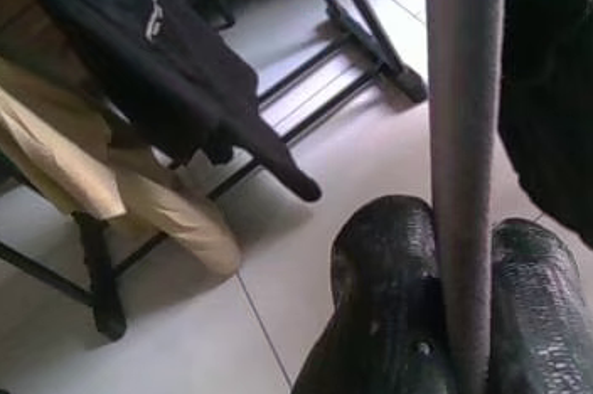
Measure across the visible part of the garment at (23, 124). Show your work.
Real size ~ 11.0 cm
Edges: (1, 149), (60, 85)
Size in pixels = sqrt((60 - 1)**2 + (149 - 85)**2) = 87 px
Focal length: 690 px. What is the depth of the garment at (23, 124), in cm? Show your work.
Depth = focal length * real size / size in pixels = 690 * 11.0 / 87 = 87.2 cm
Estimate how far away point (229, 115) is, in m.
0.949
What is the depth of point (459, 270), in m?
0.063
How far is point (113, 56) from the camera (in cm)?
83.3
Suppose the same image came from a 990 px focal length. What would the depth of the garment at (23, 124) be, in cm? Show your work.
Depth = focal length * real size / size in pixels = 990 * 11.0 / 87 = 125.2 cm
